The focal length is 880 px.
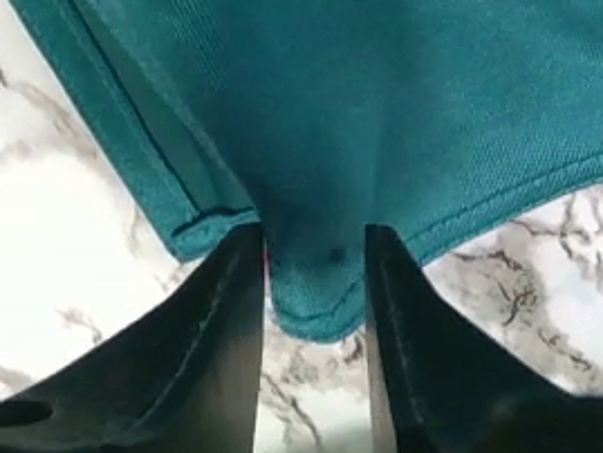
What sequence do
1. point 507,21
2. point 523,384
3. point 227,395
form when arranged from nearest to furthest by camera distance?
point 523,384 → point 227,395 → point 507,21

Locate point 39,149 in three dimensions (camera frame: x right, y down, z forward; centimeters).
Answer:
(-4.9, -1.5, 16.9)

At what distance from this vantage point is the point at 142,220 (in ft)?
0.593

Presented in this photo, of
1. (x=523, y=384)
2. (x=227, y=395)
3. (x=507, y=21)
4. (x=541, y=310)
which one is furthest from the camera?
(x=541, y=310)

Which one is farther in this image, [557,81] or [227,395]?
[557,81]

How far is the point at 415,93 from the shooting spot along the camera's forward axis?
148 millimetres

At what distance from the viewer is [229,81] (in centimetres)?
14.5

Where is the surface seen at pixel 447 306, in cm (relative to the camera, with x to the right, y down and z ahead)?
(1.7, 0.9, 10.5)

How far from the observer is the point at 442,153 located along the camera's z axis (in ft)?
0.510

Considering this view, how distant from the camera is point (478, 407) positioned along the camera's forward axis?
76mm

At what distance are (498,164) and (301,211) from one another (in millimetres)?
37

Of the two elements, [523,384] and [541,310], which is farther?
[541,310]

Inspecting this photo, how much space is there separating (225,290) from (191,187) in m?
0.059

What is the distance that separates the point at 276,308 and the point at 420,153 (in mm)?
41

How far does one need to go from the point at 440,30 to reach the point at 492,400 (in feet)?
0.261

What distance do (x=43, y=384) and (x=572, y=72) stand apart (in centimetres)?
10.0

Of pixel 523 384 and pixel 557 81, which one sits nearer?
pixel 523 384

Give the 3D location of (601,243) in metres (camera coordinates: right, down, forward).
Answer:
(0.061, 0.003, 0.178)

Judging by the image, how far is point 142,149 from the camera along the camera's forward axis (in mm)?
163

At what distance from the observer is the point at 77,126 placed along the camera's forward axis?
6.45 inches

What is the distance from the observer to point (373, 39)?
142 mm

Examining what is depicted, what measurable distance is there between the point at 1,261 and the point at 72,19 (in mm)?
68

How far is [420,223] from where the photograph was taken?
164 mm
